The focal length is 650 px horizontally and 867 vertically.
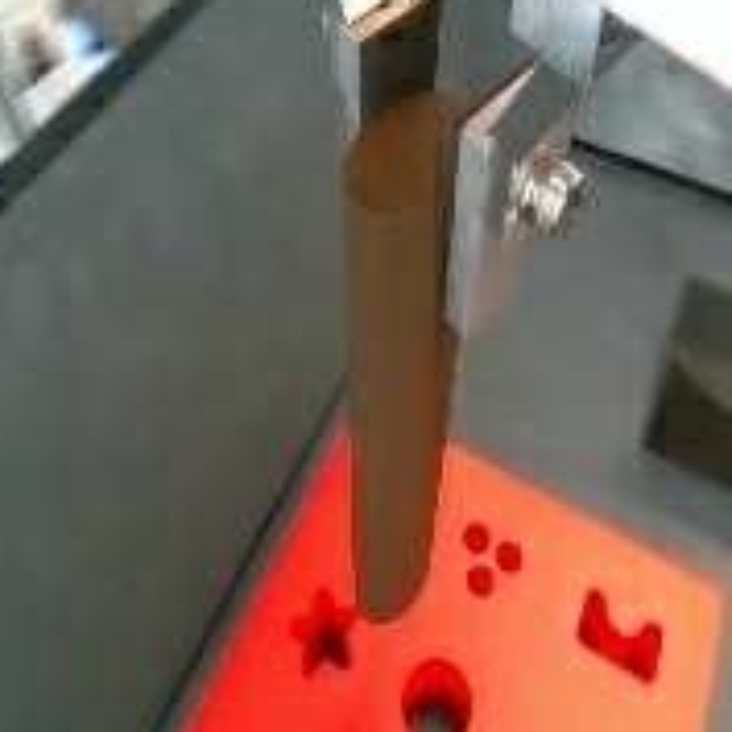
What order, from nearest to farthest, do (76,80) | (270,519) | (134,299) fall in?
(134,299) < (270,519) < (76,80)

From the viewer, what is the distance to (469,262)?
12.2 cm

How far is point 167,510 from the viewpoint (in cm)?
39.1

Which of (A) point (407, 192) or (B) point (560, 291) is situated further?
(B) point (560, 291)

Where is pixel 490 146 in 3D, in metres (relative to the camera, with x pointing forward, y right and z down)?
(0.106, 0.020, -0.027)

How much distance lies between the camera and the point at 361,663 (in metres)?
0.34

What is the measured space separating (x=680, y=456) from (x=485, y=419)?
0.436 ft

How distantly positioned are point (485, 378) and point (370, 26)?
37.3 cm

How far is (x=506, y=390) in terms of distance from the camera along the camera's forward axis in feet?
1.56

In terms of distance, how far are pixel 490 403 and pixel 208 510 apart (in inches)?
8.07

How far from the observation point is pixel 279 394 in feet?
1.47

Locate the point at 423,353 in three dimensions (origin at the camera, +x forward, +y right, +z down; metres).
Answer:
(0.151, 0.014, -0.002)

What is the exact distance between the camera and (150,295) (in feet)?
1.30

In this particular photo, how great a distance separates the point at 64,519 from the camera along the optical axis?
0.35 meters

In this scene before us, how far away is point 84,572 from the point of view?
0.36m

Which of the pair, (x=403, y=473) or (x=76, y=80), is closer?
(x=403, y=473)

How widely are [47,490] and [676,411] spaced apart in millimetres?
376

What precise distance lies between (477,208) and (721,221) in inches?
20.70

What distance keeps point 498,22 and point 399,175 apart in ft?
1.82

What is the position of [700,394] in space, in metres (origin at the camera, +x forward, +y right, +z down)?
(0.392, 0.208, 0.013)

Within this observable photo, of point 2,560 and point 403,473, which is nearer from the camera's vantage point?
point 403,473

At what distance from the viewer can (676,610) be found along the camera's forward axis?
1.110 feet

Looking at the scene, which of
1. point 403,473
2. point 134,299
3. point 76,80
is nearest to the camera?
point 403,473
